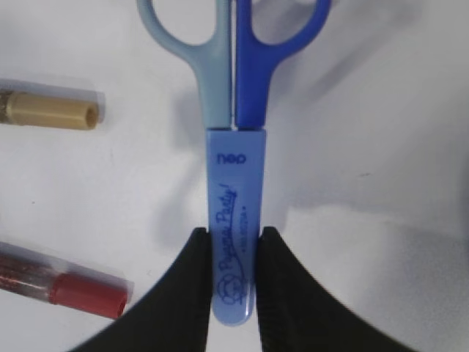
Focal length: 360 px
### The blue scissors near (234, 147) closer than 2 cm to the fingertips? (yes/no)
no

